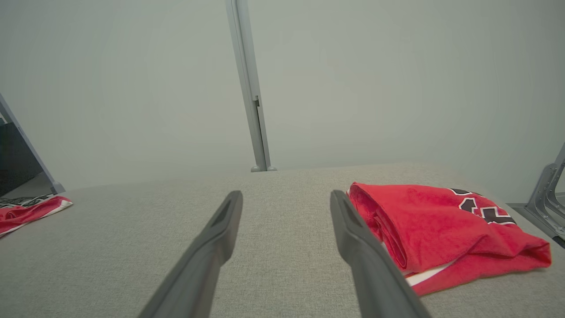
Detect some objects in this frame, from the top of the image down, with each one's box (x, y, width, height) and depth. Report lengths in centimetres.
1. gray metal pole: [225, 0, 51, 172], 63.8 cm
2. red towel: [348, 182, 203, 113], 25.5 cm

